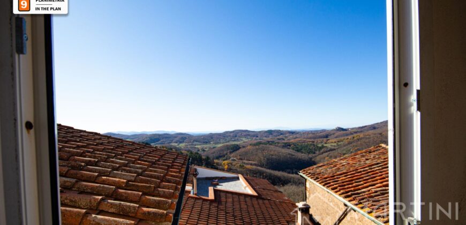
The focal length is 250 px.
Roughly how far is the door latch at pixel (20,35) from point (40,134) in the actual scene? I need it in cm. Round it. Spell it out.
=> Twenty centimetres.
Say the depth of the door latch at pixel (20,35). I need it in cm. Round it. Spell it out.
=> Fifty centimetres.
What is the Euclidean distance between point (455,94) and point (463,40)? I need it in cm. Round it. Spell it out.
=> Twelve centimetres.
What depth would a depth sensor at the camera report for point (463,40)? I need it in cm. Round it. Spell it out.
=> Fifty-six centimetres.
